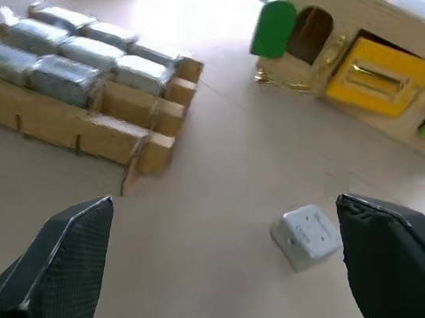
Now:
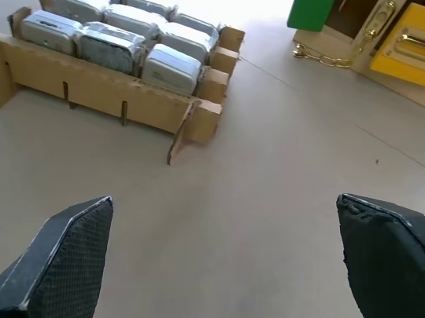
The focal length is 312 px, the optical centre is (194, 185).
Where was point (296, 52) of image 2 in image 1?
[258, 77]
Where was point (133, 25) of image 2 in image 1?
[88, 58]
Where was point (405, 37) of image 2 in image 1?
[356, 68]
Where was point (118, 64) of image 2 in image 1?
[72, 98]
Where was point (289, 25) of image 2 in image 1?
[251, 52]
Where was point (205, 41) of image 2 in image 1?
[161, 74]
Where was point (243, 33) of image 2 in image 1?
[202, 64]
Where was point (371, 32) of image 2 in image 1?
[327, 60]
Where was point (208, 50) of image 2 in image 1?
[163, 83]
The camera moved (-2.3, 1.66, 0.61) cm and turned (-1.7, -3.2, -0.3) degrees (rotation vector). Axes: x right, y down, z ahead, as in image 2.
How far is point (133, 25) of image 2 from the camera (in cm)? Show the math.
Match in image 1: (88, 58)
Lens distortion: small
With the camera's turn undone = (88, 58) rotated by (1.7, 3.2, 0.3) degrees = (107, 49)
Shift in x = 107 - 133 = -26 px
Pixels from centre = 107 - 194 = -87 px
Depth = (focal length · move right - pixels from centre · move ahead) / shift = (312 · (-2.3) - (-87) · 0.61) / (-26) = (-717.6 - (-53.07)) / (-26) = -664.53 / (-26) = 25.6 cm
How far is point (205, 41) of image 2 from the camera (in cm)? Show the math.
Match in image 1: (161, 74)
Lens distortion: small
With the camera's turn undone = (161, 74) rotated by (1.7, 3.2, 0.3) degrees = (179, 64)
Shift in x = 179 - 205 = -26 px
Pixels from centre = 179 - 194 = -15 px
Depth = (focal length · move right - pixels from centre · move ahead) / shift = (312 · (-2.3) - (-15) · 0.61) / (-26) = (-717.6 - (-9.15)) / (-26) = -708.45 / (-26) = 27.2 cm
